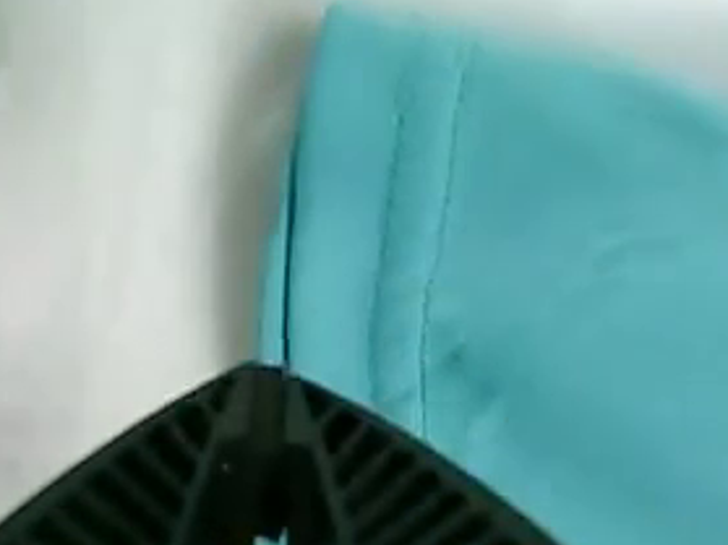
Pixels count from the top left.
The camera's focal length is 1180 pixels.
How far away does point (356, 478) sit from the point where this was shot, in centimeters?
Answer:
I'd say 11.2 centimeters.
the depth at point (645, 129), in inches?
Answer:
I'd estimate 6.6 inches.
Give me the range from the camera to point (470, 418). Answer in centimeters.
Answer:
Point (470, 418) sits about 18.1 centimeters away.
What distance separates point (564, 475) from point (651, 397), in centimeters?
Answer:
Looks like 1.8 centimeters.
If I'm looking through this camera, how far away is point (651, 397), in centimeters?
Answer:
Maybe 18.1 centimeters.
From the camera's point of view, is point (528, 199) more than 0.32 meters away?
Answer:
No
